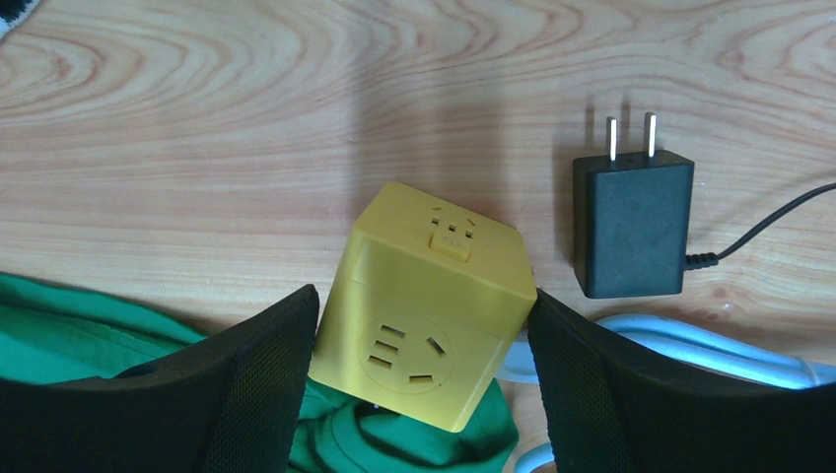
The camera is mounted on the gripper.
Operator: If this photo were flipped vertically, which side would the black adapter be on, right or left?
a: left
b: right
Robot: b
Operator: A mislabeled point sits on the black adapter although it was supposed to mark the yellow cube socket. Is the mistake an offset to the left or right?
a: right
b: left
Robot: a
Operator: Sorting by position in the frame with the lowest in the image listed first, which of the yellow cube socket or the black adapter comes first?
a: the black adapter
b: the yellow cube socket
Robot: b
